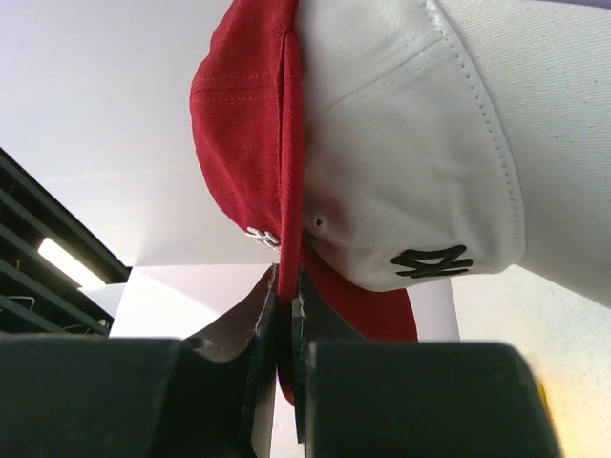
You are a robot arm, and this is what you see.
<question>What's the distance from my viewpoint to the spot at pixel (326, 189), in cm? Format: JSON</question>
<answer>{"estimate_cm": 17.3}</answer>
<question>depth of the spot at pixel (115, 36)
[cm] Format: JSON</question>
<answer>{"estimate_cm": 57.4}</answer>
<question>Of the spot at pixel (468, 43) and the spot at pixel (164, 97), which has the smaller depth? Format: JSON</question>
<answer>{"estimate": "spot at pixel (468, 43)"}</answer>
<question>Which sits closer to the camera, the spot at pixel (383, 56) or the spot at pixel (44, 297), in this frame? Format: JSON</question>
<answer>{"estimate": "spot at pixel (383, 56)"}</answer>
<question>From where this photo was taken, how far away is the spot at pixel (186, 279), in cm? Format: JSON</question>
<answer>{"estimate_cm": 110.9}</answer>
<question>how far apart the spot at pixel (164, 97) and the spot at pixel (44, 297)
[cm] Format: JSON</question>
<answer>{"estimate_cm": 206.4}</answer>
